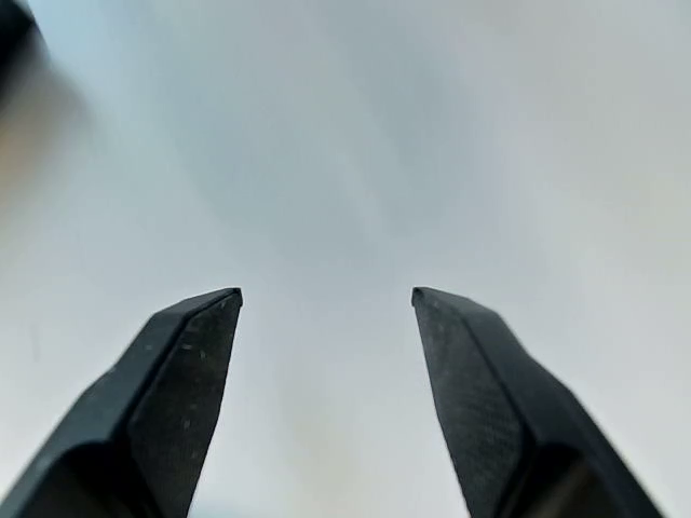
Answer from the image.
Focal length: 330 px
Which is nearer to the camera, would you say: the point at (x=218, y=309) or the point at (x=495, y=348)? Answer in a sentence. The point at (x=495, y=348) is closer.
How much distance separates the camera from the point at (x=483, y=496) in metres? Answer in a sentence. That's 0.061 m.
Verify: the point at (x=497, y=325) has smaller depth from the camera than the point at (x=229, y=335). yes
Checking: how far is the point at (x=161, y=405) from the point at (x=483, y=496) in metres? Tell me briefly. Roughly 0.061 m.
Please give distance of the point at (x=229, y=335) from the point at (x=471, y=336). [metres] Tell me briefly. Around 0.063 m, point to point.
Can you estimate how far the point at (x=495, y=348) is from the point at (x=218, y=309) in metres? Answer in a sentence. It comes to 0.064 m.
